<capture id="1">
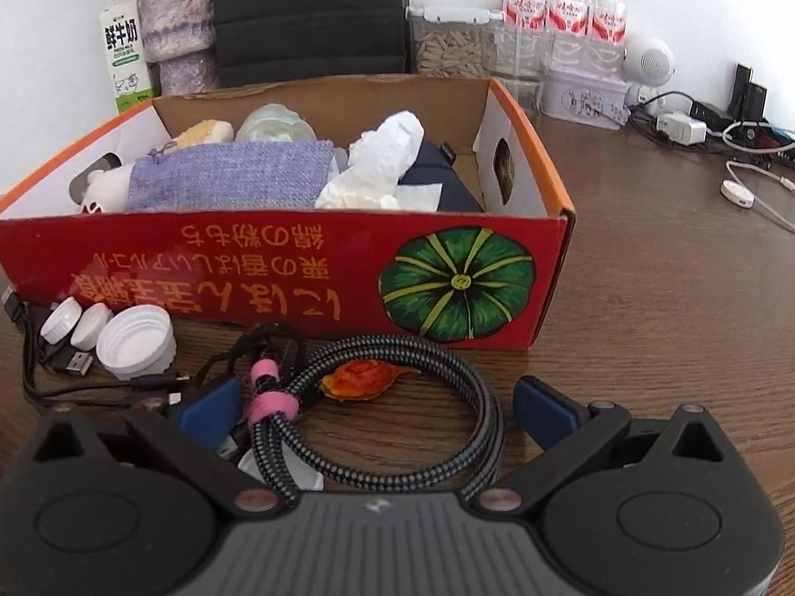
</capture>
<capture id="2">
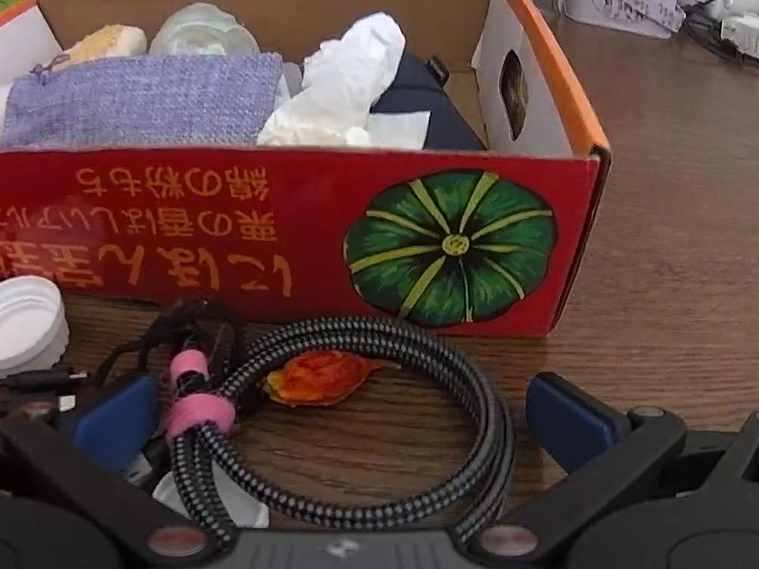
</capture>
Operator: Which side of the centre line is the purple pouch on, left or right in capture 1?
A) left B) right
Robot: A) left
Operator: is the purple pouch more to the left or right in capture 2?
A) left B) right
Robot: A) left
